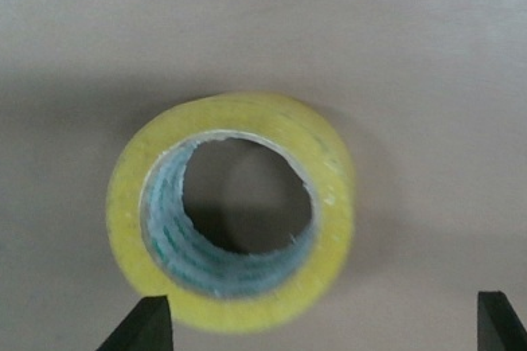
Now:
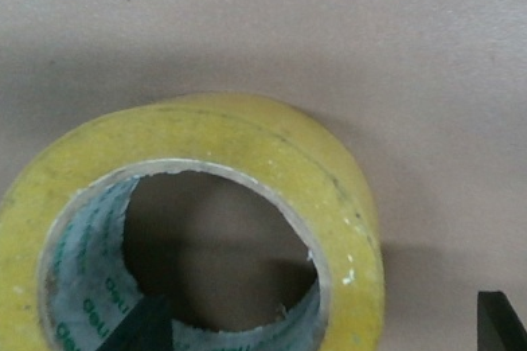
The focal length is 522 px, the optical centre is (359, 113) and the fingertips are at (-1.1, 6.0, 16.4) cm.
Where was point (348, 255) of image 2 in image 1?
[329, 186]
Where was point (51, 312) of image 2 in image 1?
[148, 229]
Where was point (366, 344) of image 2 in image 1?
[342, 242]
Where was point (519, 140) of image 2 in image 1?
[449, 115]
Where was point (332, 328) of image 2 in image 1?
[321, 232]
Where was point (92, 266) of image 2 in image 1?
[166, 207]
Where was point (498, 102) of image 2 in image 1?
[433, 90]
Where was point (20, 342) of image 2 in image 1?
[130, 248]
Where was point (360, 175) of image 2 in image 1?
[340, 141]
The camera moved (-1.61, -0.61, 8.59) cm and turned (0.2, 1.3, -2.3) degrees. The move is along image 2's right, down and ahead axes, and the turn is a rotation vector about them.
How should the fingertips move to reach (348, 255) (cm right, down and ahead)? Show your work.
In image 1: (329, 186)
Lens distortion: small
Without the rotation = (329, 186) rotated by (-0.2, -1.3, 2.3) degrees = (314, 186)
Shift in y = 186 - 255 = -69 px
Pixels from centre = 186 - 113 = 73 px
Depth = (focal length × move down - pixels from centre × move ahead) / shift = (522 × (-0.61) - 73 × 8.59) / (-69) = (-318.42 - 627.07) / (-69) = -945.49 / (-69) = 13.7 cm
Right of the camera = (x - centre x) × depth / focal length = (348 - 359) × 13.7 / 522 = -0.3 cm
Down from the camera = (y - centre y) × depth / focal length = (255 - 113) × 13.7 / 522 = 3.7 cm
Offset = (right, down, depth) - fingertips = (-0.3, 3.7, 13.7) - (-1.1, 6.0, 16.4) = (0.8, -2.3, -2.7) cm
Between the fingers? no
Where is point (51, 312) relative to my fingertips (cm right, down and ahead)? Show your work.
In image 1: (148, 229)
Lens distortion: small
Without the rotation = (148, 229) rotated by (-0.2, -1.3, 2.3) degrees = (129, 223)
Shift in y = 223 - 312 = -89 px
Pixels from centre = 223 - 113 = 110 px
Depth = (focal length × move down - pixels from centre × move ahead) / shift = (522 × (-0.61) - 110 × 8.59) / (-89) = (-318.42 - 944.9) / (-89) = -1263.32 / (-89) = 14.2 cm
Right of the camera = (x - centre x) × depth / focal length = (51 - 359) × 14.2 / 522 = -8.4 cm
Down from the camera = (y - centre y) × depth / focal length = (312 - 113) × 14.2 / 522 = 5.4 cm
Offset = (right, down, depth) - fingertips = (-8.4, 5.4, 14.2) - (-1.1, 6.0, 16.4) = (-7.3, -0.6, -2.2) cm
Between the fingers? no
